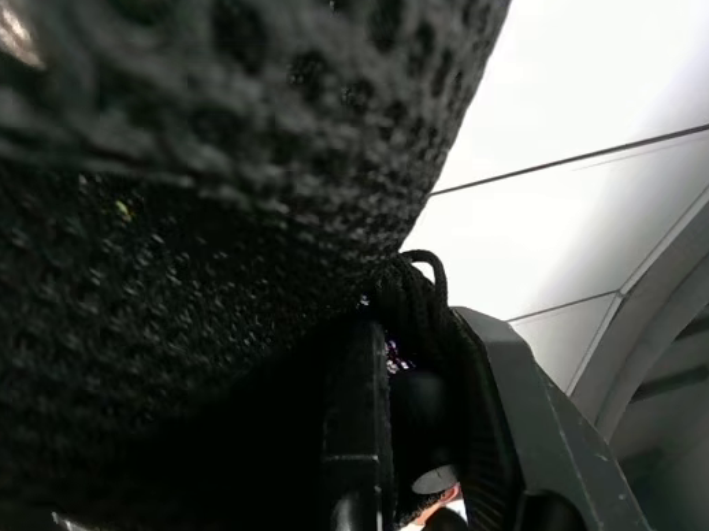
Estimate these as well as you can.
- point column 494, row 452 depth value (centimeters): 6
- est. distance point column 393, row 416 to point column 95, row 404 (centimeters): 4
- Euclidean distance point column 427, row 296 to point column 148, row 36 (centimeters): 6
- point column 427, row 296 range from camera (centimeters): 9
